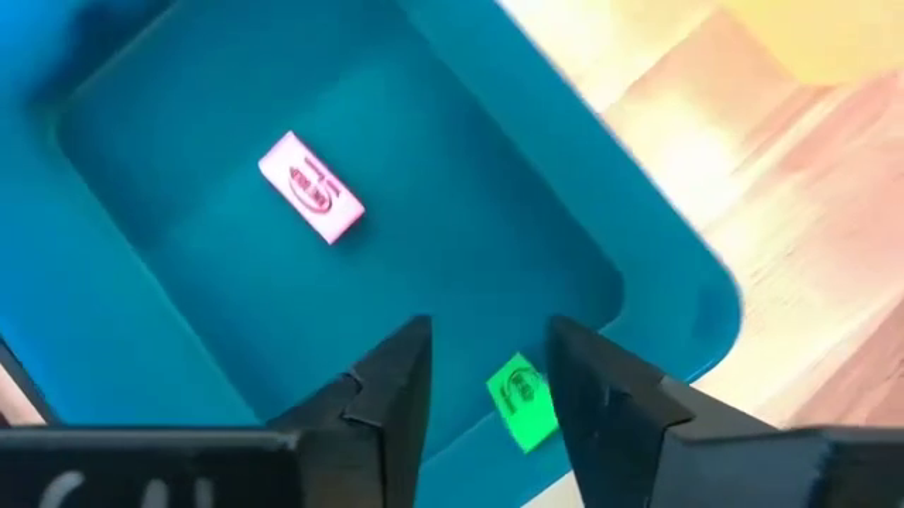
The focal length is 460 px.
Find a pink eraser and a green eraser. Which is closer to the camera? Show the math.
Pink eraser: at (312, 186), depth: about 19.4 cm
Green eraser: at (521, 404), depth: about 16.3 cm
Depths: 16.3 < 19.4
Answer: green eraser
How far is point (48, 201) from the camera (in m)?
0.197
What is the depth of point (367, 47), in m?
0.202
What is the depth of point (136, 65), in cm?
21.1
